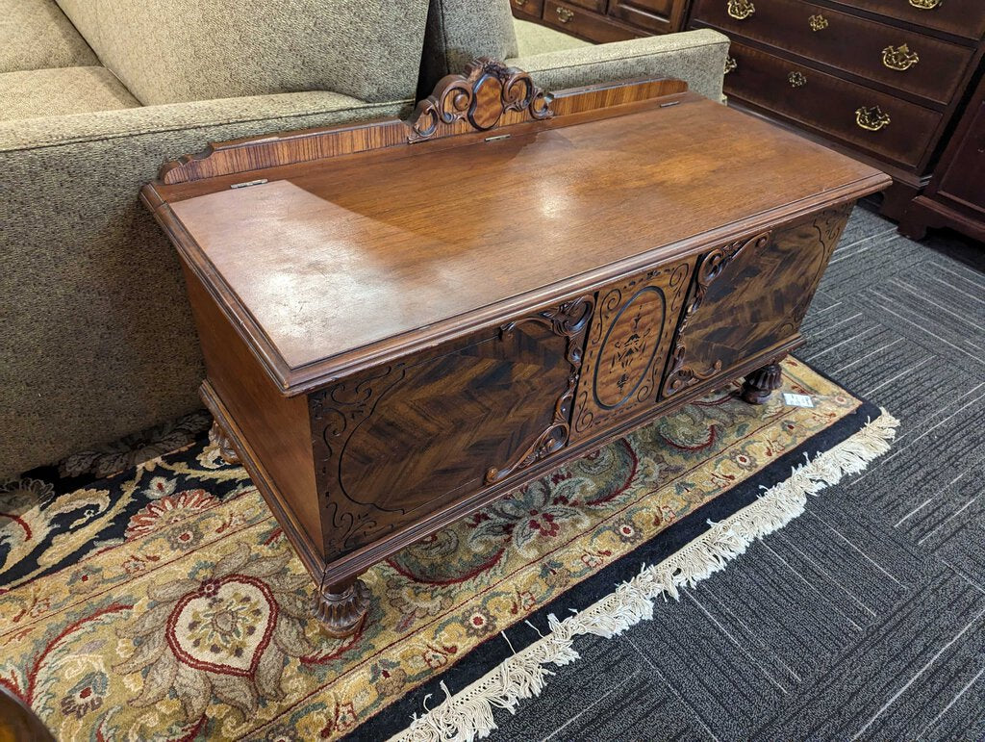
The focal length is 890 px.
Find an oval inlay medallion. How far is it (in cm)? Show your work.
Location: (628, 347)
Edges: (604, 407), (655, 287)
Size in pixels = √((655 − 604)² + (407 − 287)²) = 130 px
Actual size ≈ 23.8 cm
Distance = focal length × actual size ÷ size in pixels = 890 × 23.8 ÷ 130 = 162.9 cm
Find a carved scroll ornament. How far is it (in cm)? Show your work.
Location: (479, 99)
Edges: (411, 116), (539, 88)
Size in pixels = √((539 − 411)² + (116 − 88)²) = 131 px
Actual size ≈ 24.9 cm
Distance = focal length × actual size ÷ size in pixels = 890 × 24.9 ÷ 131 = 169.2 cm
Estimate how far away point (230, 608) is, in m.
1.591
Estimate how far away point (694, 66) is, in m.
2.098
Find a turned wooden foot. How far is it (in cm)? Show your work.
Location: (342, 607)
Edges: (327, 633), (360, 579)
Size in pixels = √((360 − 327)² + (633 − 579)²) = 63 px
Actual size ≈ 11.0 cm
Distance = focal length × actual size ÷ size in pixels = 890 × 11.0 ÷ 63 = 155.4 cm
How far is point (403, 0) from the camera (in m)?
1.618
